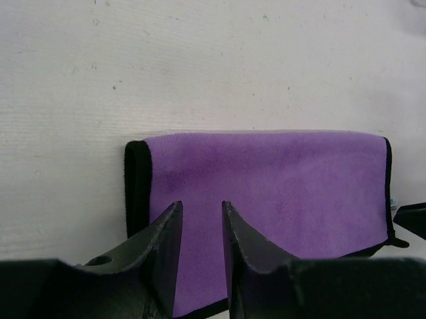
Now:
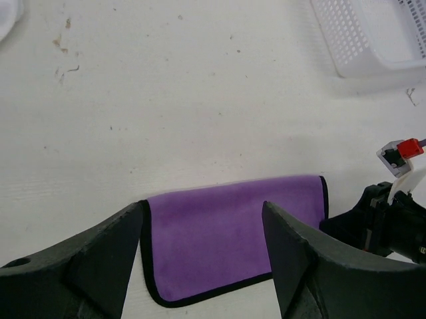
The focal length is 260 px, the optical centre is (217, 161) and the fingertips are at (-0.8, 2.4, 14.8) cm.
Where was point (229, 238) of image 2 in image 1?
[266, 215]
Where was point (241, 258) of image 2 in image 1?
[280, 247]
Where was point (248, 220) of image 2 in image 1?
[293, 191]
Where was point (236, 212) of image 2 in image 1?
[279, 176]
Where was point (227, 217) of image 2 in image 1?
[266, 183]
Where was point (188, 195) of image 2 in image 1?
[212, 142]
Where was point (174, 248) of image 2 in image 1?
[186, 227]
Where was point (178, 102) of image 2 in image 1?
out of view
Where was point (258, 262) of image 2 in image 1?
[301, 252]
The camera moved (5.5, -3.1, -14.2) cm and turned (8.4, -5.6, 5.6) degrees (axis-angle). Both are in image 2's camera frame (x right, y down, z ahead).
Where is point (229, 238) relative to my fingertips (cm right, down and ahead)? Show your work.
Same point in image 1: (266, 215)
Lens distortion: small
With the camera's turn undone = (266, 215) rotated by (-8.4, 5.6, -5.6) degrees = (303, 251)
Parallax in x = 303 − 229 = 74 px
Pixels from centre = 303 − 217 = 86 px
Depth = (focal length × move right − pixels from centre × move ahead) / parallax = (260 × 5.5 − 86 × (-14.2)) / 74 = (1430 − (-1221.2)) / 74 = 2651.2 / 74 = 35.8 cm
Right of the camera = (x − centre x) × depth / focal length = (229 − 217) × 35.8 / 260 = 1.7 cm
Down from the camera = (y − centre y) × depth / focal length = (238 − 161) × 35.8 / 260 = 10.6 cm
From the fingertips = (right, down, depth) − fingertips = (1.7, 10.6, 35.8) − (-0.8, 2.4, 14.8) = (2.5, 8.2, 21.0) cm
Between the fingers? no
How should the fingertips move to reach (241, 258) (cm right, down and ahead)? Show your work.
Same point in image 1: (280, 247)
Lens distortion: small
With the camera's turn undone = (280, 247) rotated by (-8.4, 5.6, -5.6) degrees = (323, 287)
Parallax in x = 323 − 241 = 82 px
Pixels from centre = 323 − 217 = 106 px
Depth = (focal length × move right − pixels from centre × move ahead) / parallax = (260 × 5.5 − 106 × (-14.2)) / 82 = (1430 − (-1505.2)) / 82 = 2935.2 / 82 = 35.8 cm
Right of the camera = (x − centre x) × depth / focal length = (241 − 217) × 35.8 / 260 = 3.3 cm
Down from the camera = (y − centre y) × depth / focal length = (258 − 161) × 35.8 / 260 = 13.4 cm
From the fingertips = (right, down, depth) − fingertips = (3.3, 13.4, 35.8) − (-0.8, 2.4, 14.8) = (4.1, 11.0, 21.0) cm
Between the fingers? no
